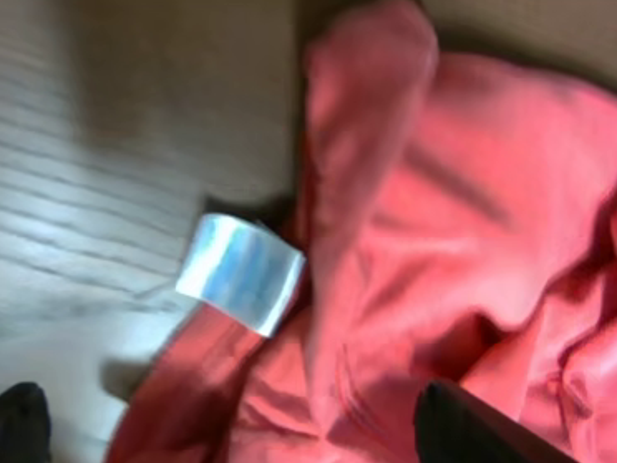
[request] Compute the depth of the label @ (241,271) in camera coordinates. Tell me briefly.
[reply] The label @ (241,271) is at a depth of 176 millimeters.
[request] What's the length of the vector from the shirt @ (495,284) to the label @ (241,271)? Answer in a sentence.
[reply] The 3D distance between the shirt @ (495,284) and the label @ (241,271) comes to 81 millimeters.
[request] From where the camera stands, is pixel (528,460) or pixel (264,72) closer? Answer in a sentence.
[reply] Measured from the camera, the closer of pixel (528,460) and pixel (264,72) is pixel (528,460).
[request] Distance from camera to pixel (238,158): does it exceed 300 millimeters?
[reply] No
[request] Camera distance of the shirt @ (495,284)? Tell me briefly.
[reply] The camera depth at the shirt @ (495,284) is 181 millimeters.
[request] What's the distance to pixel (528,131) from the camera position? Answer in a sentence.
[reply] The estimated depth of pixel (528,131) from the camera is 174 millimeters.
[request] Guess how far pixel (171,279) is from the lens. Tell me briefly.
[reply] Looking through the camera, pixel (171,279) is about 180 millimeters away.
